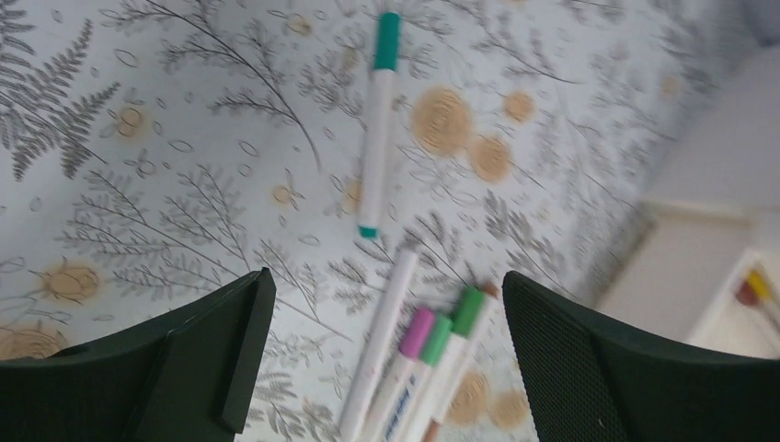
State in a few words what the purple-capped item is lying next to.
A green-capped marker
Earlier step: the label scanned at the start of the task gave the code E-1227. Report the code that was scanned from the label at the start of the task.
The scanned code was E-1227.
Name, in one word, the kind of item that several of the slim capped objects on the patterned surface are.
Markers
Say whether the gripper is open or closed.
The gripper is open.
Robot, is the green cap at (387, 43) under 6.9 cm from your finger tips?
no
